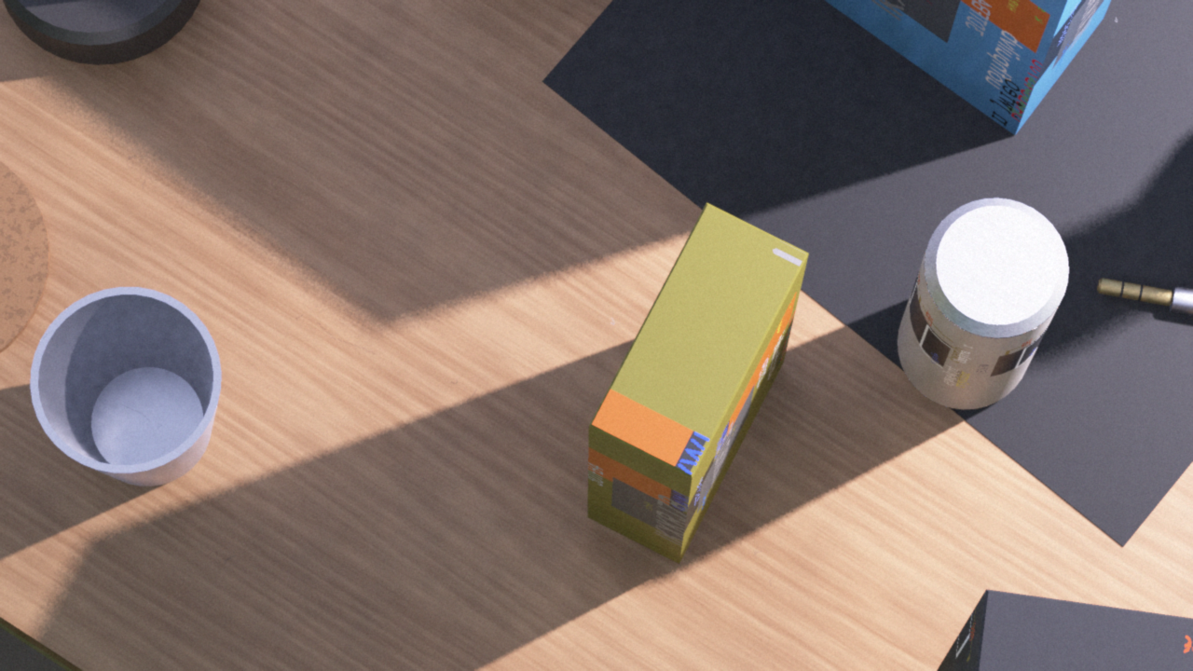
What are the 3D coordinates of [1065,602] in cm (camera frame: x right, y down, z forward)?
(16.1, 9.1, 136.1)

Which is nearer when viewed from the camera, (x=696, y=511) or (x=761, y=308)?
(x=761, y=308)

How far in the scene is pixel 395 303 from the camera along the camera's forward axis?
159.1 cm

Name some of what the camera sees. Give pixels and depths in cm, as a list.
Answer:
- can (981,302): 145.4 cm
- cup (128,385): 157.9 cm

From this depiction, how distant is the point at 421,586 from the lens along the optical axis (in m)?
1.565

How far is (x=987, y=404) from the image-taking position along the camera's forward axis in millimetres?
1575

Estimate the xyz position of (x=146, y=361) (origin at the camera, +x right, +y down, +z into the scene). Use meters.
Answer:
(-0.178, 0.010, 1.574)

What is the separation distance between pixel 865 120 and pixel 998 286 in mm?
173

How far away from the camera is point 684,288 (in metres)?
1.410

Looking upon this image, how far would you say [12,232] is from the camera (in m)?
1.593

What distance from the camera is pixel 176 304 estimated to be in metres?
1.507

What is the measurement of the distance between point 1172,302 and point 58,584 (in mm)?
456

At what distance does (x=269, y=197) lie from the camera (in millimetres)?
1601

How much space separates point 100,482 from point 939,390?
334 millimetres

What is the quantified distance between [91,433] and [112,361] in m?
0.032

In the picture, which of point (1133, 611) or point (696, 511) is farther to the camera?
point (696, 511)

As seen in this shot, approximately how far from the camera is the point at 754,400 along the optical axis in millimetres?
1522
